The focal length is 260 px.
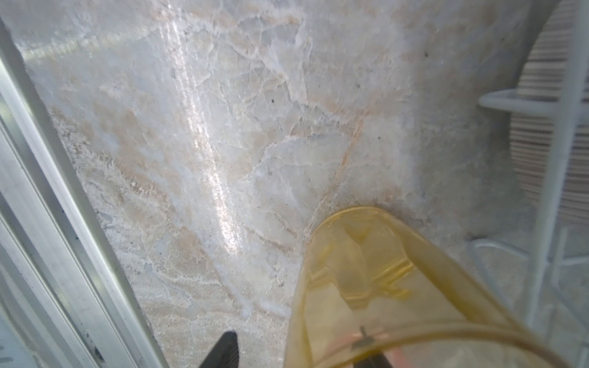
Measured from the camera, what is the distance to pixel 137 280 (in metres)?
0.162

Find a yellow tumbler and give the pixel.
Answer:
(385, 288)

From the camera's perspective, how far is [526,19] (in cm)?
11.5

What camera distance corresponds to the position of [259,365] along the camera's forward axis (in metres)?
0.184

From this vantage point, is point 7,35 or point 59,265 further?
point 59,265

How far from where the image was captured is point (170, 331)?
175 mm

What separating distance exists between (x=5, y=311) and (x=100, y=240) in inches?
3.65

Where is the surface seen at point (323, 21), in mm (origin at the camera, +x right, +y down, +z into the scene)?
(13, -66, 117)

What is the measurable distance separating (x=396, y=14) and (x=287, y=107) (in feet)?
0.194

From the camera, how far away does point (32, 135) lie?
135 mm

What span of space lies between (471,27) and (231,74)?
10.8cm

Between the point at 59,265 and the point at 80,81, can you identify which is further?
the point at 59,265

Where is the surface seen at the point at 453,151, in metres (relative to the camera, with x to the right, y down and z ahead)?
(0.081, -0.015, 0.133)

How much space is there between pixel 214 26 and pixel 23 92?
3.93 inches

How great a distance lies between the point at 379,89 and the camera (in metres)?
0.124

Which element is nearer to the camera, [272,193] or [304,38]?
[304,38]

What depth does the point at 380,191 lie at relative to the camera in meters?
0.140

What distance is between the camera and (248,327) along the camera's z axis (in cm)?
17.2
